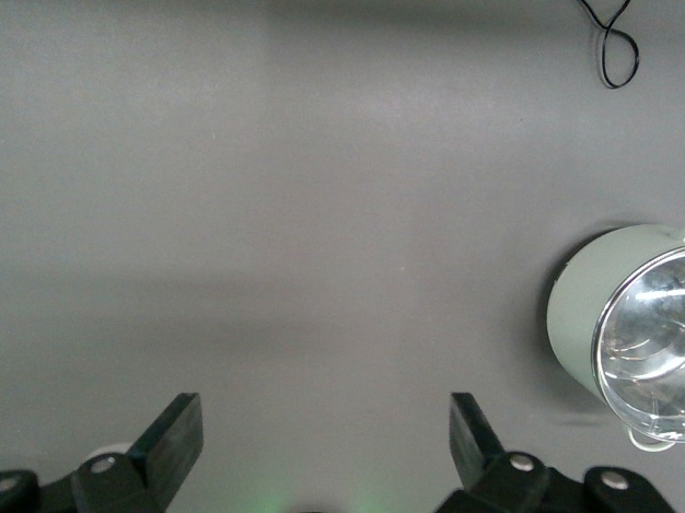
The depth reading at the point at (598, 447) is 666 mm.
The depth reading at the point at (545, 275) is 602 mm.
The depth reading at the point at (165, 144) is 557 mm.
